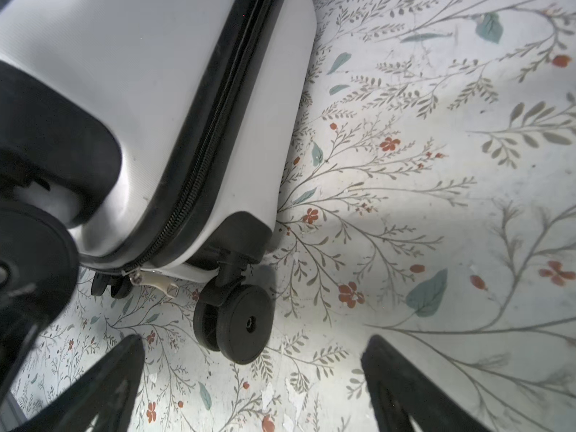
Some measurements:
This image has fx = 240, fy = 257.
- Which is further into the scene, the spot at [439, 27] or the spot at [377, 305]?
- the spot at [439, 27]
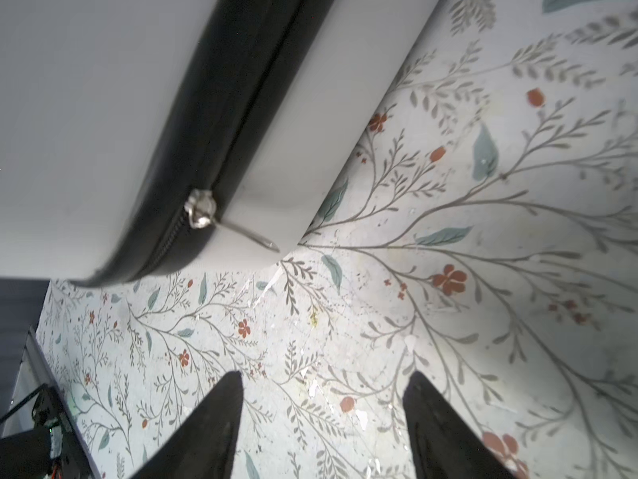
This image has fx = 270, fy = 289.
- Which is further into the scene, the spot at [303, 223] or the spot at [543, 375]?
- the spot at [303, 223]
